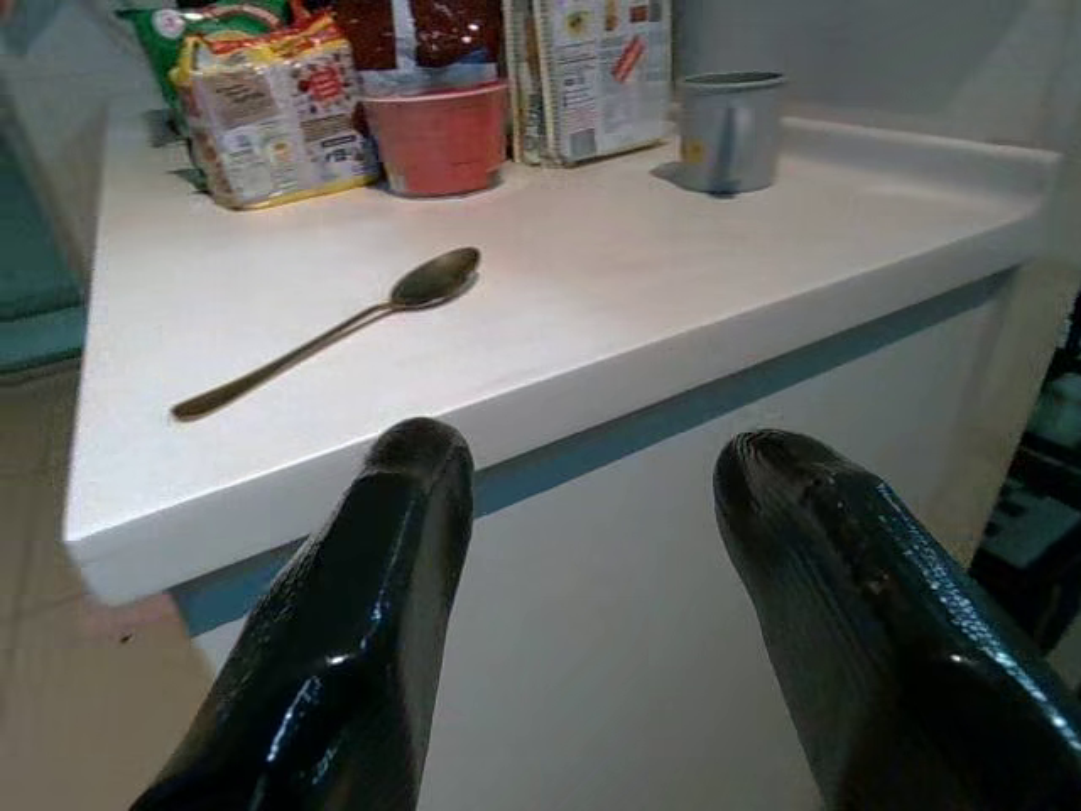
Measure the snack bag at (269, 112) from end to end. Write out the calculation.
Actual span ≈ 14.2 cm
Edges: (190, 131), (356, 92)
Span in pixels = sqrt((356 - 190)^2 + (131 - 92)^2) = 171 px
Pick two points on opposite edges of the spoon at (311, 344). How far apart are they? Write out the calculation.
Actual span ≈ 18.0 cm
Edges: (172, 414), (479, 261)
Span in pixels = sqrt((479 - 172)^2 + (414 - 261)^2) = 343 px
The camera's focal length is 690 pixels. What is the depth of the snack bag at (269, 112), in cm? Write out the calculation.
Depth = focal length * actual span / span in pixels = 690 * 14.2 / 171 = 57.3 cm
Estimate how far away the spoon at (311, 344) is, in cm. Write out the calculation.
Depth = focal length * actual span / span in pixels = 690 * 18.0 / 343 = 36.2 cm
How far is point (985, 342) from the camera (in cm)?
50.1
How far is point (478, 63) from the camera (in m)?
0.631
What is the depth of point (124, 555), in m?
0.238
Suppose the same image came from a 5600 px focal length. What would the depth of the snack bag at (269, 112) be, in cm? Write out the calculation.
Depth = focal length * actual span / span in pixels = 5600 * 14.2 / 171 = 465.0 cm
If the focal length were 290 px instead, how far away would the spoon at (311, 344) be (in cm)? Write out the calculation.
Depth = focal length * actual span / span in pixels = 290 * 18.0 / 343 = 15.2 cm
